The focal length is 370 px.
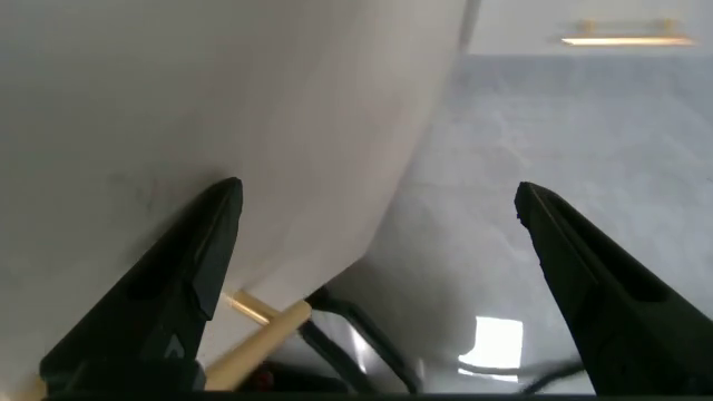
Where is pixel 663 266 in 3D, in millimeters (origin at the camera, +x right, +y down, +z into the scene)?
(546, 119, 639)

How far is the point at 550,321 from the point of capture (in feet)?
2.234

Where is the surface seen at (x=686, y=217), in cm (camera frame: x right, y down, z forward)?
(57.4, 3.1, 62.4)

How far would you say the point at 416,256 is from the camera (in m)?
0.722

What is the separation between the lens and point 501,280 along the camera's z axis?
2.282 feet

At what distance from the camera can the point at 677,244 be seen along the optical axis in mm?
632

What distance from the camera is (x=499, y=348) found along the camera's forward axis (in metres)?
0.708

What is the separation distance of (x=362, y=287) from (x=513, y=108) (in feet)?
1.482

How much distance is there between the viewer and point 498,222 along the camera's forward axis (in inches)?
27.11

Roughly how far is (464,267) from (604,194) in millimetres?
281

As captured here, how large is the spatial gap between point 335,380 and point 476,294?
0.329 meters

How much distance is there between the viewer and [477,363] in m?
0.718

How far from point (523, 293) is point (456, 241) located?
0.159 m

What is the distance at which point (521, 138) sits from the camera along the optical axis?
0.664m

